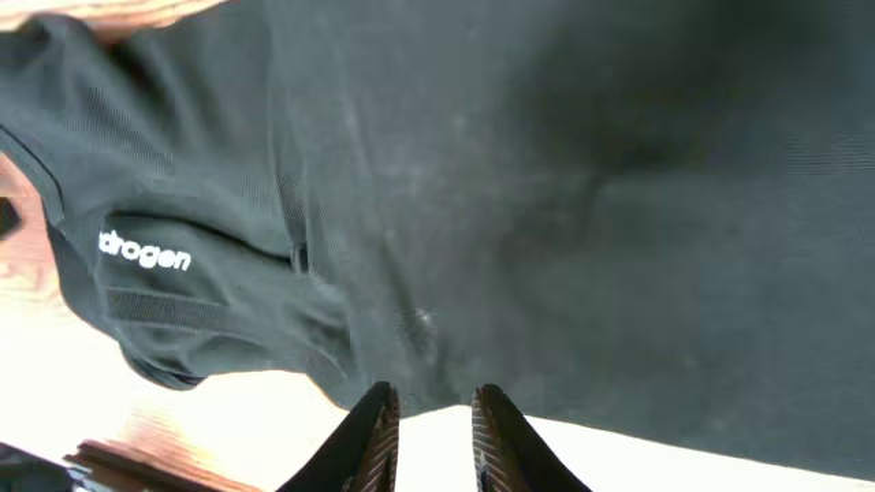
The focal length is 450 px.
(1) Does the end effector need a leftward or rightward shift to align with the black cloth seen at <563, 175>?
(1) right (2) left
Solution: (1) right
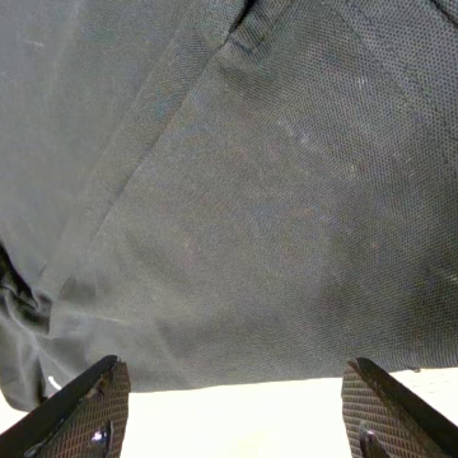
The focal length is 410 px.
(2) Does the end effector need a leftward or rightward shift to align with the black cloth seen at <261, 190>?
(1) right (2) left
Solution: (1) right
